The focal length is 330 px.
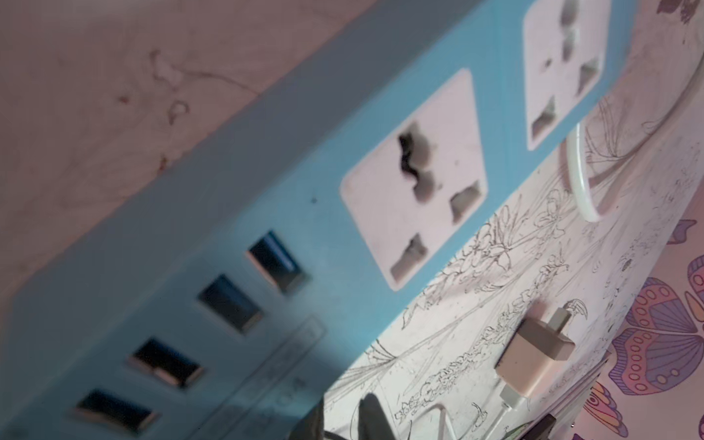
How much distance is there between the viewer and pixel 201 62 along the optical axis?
63 mm

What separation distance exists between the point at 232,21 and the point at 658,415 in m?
0.740

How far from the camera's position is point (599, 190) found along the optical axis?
22.5 cm

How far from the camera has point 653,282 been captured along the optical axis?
0.510 metres

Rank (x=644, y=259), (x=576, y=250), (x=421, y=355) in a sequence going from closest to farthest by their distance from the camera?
(x=421, y=355), (x=576, y=250), (x=644, y=259)

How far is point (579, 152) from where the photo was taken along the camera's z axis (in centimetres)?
15.8

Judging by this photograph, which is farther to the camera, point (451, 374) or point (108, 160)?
point (451, 374)

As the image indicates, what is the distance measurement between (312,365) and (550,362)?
0.701ft

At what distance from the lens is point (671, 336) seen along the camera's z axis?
498mm

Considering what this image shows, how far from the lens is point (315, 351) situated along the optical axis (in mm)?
68

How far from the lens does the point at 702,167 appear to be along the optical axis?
412 mm

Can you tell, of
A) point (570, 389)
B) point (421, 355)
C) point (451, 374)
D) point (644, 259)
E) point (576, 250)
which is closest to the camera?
point (421, 355)

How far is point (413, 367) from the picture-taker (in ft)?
0.545

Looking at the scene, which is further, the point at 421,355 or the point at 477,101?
the point at 421,355

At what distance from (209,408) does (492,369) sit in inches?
9.17

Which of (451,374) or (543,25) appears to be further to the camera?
(451,374)

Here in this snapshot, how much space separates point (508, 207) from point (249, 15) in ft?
0.452

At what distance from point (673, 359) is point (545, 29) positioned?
2.130 feet

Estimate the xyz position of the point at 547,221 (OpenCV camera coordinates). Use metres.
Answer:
(0.113, 0.001, 0.195)

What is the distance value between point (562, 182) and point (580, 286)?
0.155m

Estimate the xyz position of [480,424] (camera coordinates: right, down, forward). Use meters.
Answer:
(0.108, 0.162, 0.279)

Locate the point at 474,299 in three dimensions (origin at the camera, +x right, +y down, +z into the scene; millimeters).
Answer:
(64, 40, 177)

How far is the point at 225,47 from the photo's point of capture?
0.213 ft
